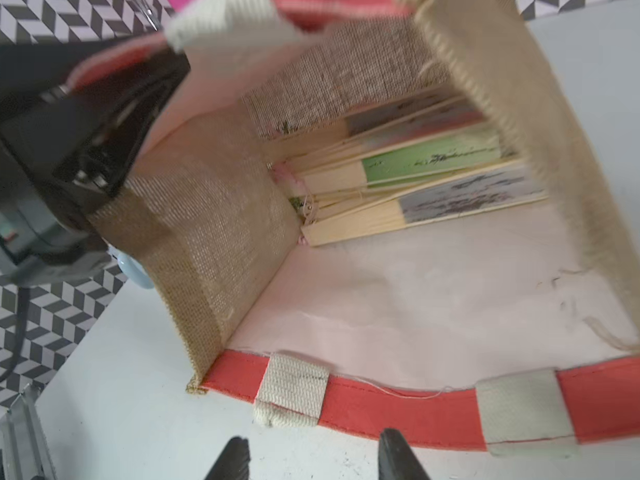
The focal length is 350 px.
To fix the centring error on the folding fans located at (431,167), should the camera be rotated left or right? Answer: Right
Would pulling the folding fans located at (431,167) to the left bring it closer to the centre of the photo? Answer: Yes
